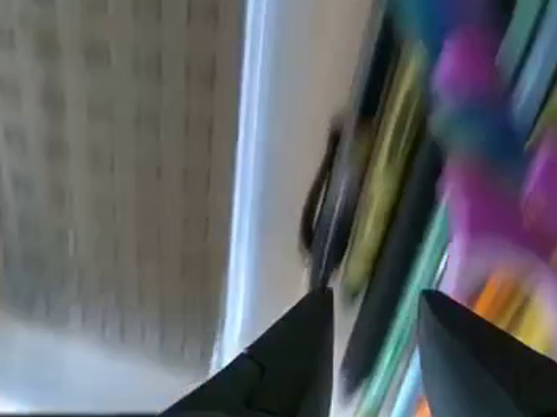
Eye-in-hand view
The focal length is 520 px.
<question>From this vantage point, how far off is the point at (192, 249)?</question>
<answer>~16.9cm</answer>
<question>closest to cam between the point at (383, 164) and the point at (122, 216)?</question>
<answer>The point at (383, 164)</answer>
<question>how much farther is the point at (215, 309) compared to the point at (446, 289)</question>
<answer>~4.8cm</answer>
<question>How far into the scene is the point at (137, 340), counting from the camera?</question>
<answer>~19.6cm</answer>
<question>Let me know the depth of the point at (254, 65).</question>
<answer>~13.4cm</answer>
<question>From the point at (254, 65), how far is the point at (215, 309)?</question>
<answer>~8.3cm</answer>
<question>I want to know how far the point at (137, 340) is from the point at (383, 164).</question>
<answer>~12.0cm</answer>
